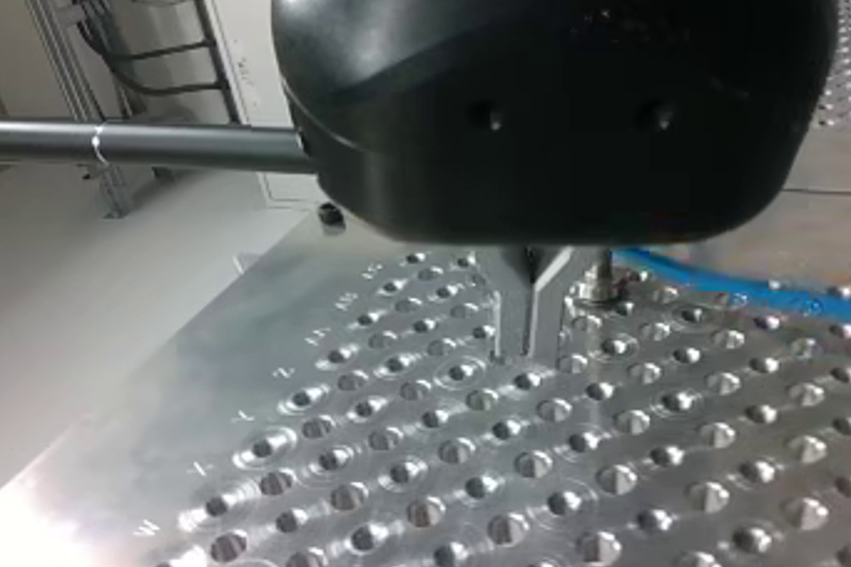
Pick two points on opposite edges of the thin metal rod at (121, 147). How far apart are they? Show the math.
True size ≈ 2.8 cm
Edges: (121, 161), (122, 122)
Apparent size = √((122 - 121)² + (161 - 122)²) = 39 px
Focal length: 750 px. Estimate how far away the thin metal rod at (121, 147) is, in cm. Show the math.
Depth = focal length × true size / apparent size = 750 × 2.8 / 39 = 53.8 cm
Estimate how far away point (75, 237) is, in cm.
199.2
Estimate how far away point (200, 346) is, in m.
0.244
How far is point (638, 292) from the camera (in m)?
0.242
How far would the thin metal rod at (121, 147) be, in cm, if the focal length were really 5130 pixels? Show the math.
Depth = focal length × true size / apparent size = 5130 × 2.8 / 39 = 368.3 cm
